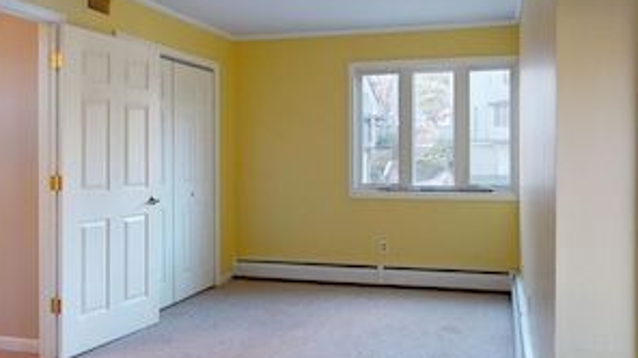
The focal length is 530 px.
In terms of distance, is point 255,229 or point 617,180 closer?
point 617,180

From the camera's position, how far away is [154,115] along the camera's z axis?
162 inches

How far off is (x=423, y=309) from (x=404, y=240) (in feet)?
2.83

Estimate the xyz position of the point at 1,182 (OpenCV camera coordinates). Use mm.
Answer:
(-1984, 7, 3697)

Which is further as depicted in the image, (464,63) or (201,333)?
(464,63)

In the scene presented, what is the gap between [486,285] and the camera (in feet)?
15.4

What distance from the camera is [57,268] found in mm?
3486

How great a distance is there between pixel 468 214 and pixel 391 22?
1877 mm

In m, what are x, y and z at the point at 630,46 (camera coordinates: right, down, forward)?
(0.94, -0.40, 1.48)

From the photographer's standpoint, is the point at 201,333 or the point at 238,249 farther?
the point at 238,249

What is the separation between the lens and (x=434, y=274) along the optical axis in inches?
191

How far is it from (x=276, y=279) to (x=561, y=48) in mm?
4260

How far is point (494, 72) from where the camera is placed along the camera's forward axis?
4.69 metres

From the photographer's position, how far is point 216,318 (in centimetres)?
427

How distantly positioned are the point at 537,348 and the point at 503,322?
160 cm

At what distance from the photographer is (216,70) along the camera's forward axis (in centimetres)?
520

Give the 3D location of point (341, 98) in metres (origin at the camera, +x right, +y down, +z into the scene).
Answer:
(0.25, -0.79, 5.13)

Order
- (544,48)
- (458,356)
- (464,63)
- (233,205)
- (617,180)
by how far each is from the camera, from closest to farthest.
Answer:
(617,180) < (544,48) < (458,356) < (464,63) < (233,205)

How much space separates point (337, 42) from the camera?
511 cm

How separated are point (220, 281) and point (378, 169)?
1.84m

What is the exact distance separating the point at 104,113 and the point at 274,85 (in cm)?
199

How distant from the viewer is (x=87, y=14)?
3712mm

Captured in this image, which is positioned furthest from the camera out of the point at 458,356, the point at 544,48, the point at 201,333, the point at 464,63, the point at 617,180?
the point at 464,63
